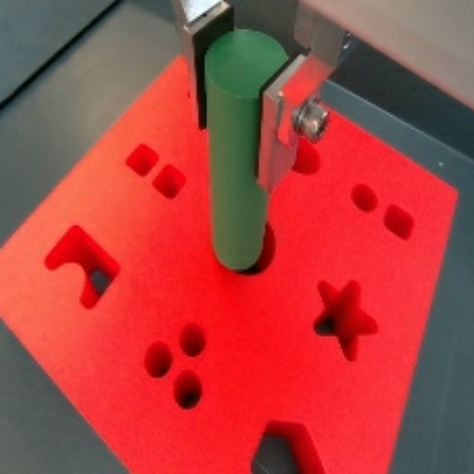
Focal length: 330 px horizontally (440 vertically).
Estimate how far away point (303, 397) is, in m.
0.17
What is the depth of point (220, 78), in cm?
12.1
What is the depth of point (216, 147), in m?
0.14
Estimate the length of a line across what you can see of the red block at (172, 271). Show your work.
Actual size ≈ 23.9 cm
Edge pixels: (27, 221), (416, 355)
Apparent size = √((416 − 27)² + (355 − 221)²) = 411 px
